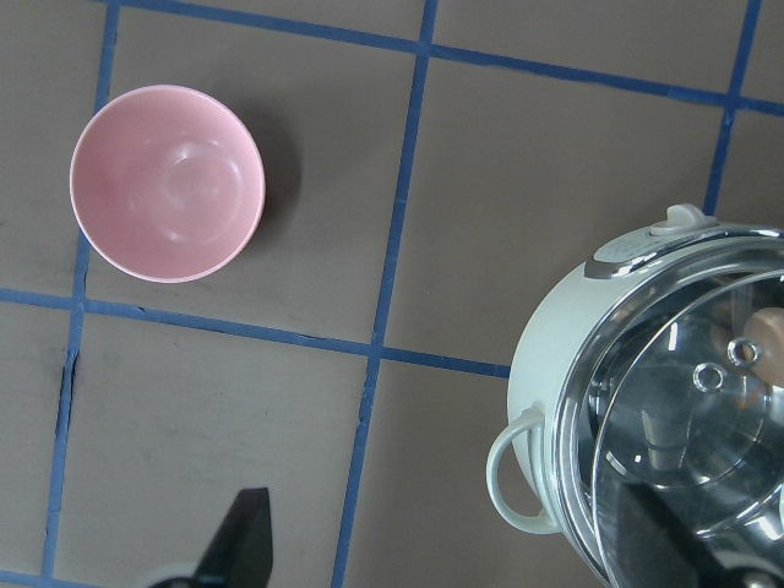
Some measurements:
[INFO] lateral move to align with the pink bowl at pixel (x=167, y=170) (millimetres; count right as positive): -187
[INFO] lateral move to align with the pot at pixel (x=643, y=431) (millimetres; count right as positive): +167
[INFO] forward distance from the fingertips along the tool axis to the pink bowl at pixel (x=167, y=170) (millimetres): 287
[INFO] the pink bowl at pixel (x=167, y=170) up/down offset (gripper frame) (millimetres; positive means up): +124
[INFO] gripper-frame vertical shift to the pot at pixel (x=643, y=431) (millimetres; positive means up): -67
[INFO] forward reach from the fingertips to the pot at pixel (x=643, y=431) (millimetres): 244
